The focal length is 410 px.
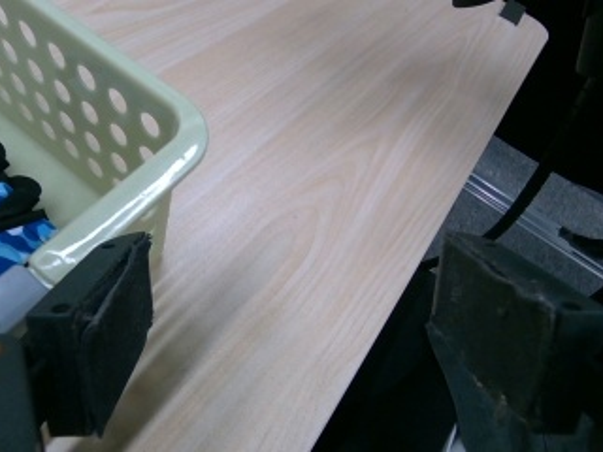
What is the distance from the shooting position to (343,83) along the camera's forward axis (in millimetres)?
298

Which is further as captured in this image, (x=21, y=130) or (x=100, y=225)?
(x=21, y=130)

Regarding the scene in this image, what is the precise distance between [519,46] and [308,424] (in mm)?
408

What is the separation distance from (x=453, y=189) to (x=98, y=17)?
0.26 meters

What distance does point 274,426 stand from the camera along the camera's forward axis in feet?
0.53

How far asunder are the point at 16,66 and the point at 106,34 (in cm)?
11.1

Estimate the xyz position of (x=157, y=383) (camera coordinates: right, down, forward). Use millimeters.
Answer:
(-57, 62, 156)

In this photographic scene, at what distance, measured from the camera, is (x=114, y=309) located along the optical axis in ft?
0.23

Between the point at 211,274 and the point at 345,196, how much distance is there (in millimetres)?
93

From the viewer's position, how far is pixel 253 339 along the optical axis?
0.584 ft

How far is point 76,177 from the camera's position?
18.7 centimetres

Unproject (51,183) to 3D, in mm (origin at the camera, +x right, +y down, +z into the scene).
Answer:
(-119, -20, 184)

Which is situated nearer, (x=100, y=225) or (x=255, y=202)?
(x=100, y=225)

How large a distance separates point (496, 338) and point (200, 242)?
0.14 m

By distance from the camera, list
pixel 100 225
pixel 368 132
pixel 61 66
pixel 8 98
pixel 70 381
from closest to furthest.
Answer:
1. pixel 70 381
2. pixel 100 225
3. pixel 61 66
4. pixel 8 98
5. pixel 368 132

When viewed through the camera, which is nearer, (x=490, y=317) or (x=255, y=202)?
(x=490, y=317)

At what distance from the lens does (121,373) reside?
76 mm

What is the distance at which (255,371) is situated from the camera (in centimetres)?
17.1

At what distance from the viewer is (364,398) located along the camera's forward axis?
11.04 inches

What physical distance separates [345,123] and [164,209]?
0.16 meters

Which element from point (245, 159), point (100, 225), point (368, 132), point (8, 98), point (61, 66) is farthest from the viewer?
point (368, 132)

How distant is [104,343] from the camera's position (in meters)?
0.07

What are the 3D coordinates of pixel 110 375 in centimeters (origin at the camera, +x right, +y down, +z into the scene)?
(-3.4, 2.7, 7.0)
